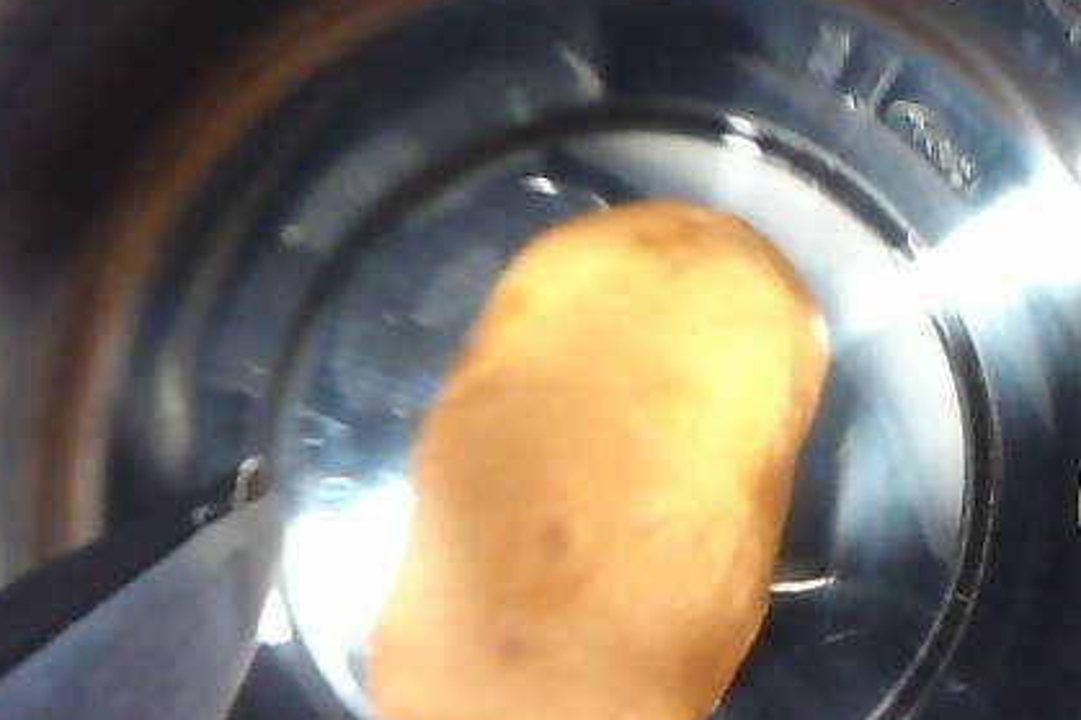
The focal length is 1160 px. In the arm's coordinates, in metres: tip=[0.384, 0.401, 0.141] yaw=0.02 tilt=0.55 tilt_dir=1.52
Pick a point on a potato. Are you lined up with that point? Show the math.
Potato: pixel (604, 507)
Where the gripper would land: (680, 492)
Error right in the image ~ -0.010 m
Error up in the image ~ -0.002 m
Image right, in the arm's axes = (cos(yaw), sin(yaw)) = (cos(0.02), sin(0.02)) = (1.000, 0.020)
Image up, in the arm's axes = (-sin(yaw), cos(yaw)) = (-0.020, 1.000)
Move = error right * image right + error up * image up = -0.010 * (1.000, 0.020) + (-0.002) * (-0.020, 1.000) = (-0.010, -0.002) m
New position = tip + move = (0.384, 0.401) + (-0.010, -0.002) = (0.374, 0.399) m
Distance to move = sqrt((-0.010)**2 + (-0.002)**2) = 0.010 m
Lined up (within 0.02 m)? 0.010 < 0.02, so yes
